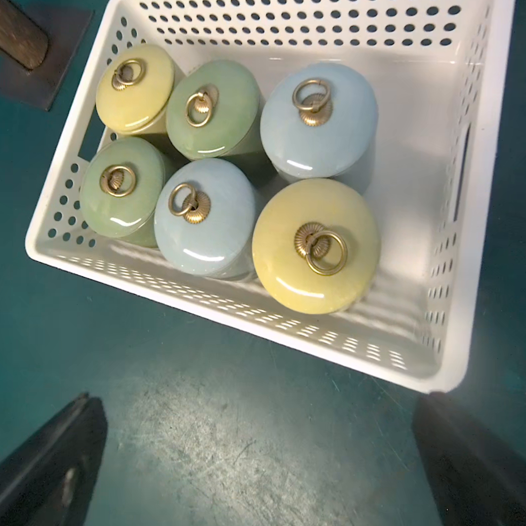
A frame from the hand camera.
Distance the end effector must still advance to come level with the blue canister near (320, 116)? 16.8 cm
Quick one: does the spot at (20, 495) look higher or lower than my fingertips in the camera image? lower
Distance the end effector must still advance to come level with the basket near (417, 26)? 25.1 cm
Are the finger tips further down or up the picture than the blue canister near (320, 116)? down
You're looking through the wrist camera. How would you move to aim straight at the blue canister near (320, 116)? 4.3 cm right, 5.3 cm up
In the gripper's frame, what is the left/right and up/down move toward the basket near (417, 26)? 13.2 cm right, 10.5 cm up
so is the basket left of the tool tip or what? nope
